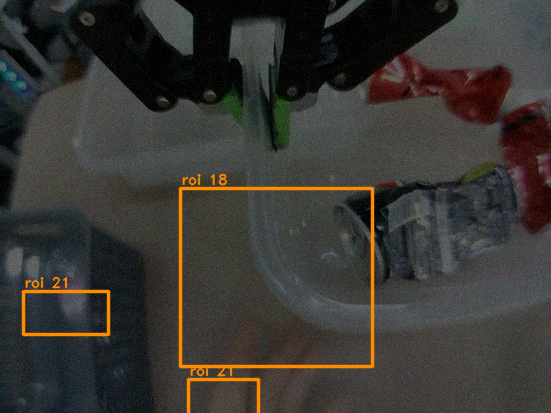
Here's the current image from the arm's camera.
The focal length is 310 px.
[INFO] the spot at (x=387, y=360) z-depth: 11.4 in
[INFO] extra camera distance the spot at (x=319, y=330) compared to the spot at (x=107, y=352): 3.3 in
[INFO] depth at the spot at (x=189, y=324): 12.4 in
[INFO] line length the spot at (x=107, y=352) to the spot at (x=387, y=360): 10.9 in
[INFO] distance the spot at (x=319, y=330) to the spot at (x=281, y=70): 10.9 in
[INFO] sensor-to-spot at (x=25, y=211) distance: 9.2 in
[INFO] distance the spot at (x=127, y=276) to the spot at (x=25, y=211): 5.0 in
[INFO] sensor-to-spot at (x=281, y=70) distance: 3.7 in
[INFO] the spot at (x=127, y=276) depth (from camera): 11.5 in
